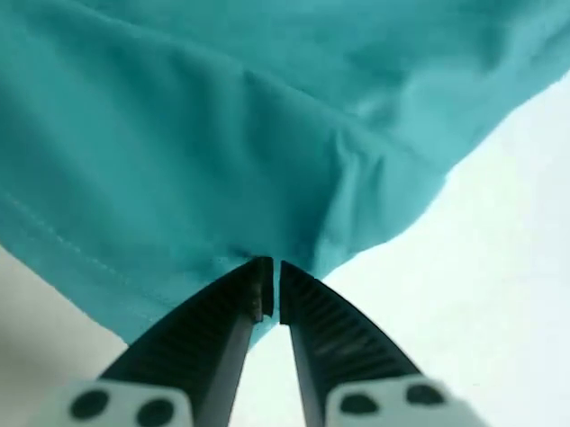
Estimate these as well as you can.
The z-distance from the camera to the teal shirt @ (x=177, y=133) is 122 mm.
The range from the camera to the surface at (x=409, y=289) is 139 mm.
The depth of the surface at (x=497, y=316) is 144 mm.
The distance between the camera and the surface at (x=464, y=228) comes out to 132 mm.
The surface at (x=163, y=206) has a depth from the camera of 129 mm.
